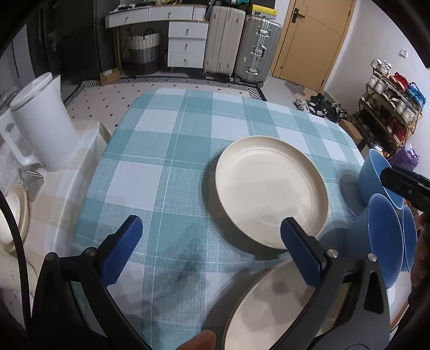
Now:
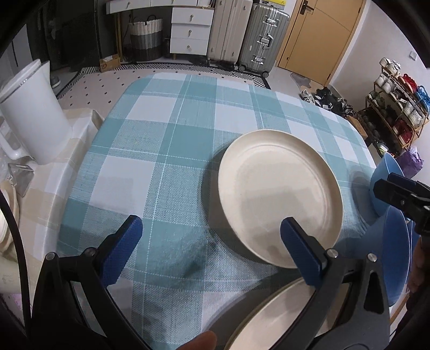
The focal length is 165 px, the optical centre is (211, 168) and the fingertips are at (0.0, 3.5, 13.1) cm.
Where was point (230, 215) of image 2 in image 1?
[227, 207]
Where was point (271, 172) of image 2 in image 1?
[261, 172]
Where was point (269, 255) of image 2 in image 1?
[263, 239]
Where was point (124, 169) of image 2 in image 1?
[136, 171]
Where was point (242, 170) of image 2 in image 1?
[236, 170]
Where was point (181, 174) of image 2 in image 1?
[185, 175]
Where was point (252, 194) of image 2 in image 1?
[246, 190]
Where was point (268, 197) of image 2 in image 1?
[260, 193]
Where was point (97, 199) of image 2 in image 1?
[112, 197]
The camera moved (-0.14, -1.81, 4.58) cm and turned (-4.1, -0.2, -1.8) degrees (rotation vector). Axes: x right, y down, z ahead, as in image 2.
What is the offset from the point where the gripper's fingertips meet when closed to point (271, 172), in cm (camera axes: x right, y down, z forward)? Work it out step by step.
Same point in image 1: (261, 172)
Lens distortion: too large to triangulate
Depth ≈ 24.8 cm
Right of the camera ≈ 9.4 cm
Down from the camera ≈ 0.7 cm
From the fingertips = (right, down, depth) − fingertips = (9.4, 0.7, 24.8) − (0.0, 3.5, 13.1) = (9.4, -2.8, 11.7) cm
Between the fingers? no
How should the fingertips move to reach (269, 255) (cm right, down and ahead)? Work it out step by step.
Same point in image 1: (263, 239)
Lens distortion: too large to triangulate
Depth ≈ 17.5 cm
Right of the camera ≈ 7.3 cm
Down from the camera ≈ 10.9 cm
From the fingertips = (right, down, depth) − fingertips = (7.3, 10.9, 17.5) − (0.0, 3.5, 13.1) = (7.3, 7.4, 4.4) cm
Between the fingers? no
